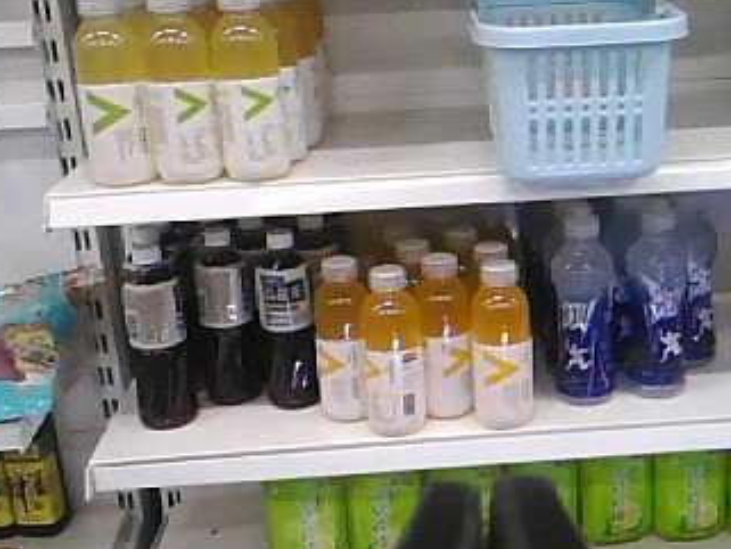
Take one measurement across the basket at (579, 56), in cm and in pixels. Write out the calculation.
True size ≈ 16.1 cm
Opposite edges: (485, 61), (671, 52)
Size in the image = √((671 - 485)² + (61 - 52)²) = 186 px
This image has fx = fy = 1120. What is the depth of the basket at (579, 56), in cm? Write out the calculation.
Distance = focal length · true size / size in the image = 1120 · 16.1 / 186 = 96.9 cm
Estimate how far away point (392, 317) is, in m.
1.102
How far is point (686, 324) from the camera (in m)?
1.204
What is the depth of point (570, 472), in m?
1.323
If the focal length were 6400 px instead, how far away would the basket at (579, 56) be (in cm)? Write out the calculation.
Distance = focal length · true size / size in the image = 6400 · 16.1 / 186 = 554.0 cm
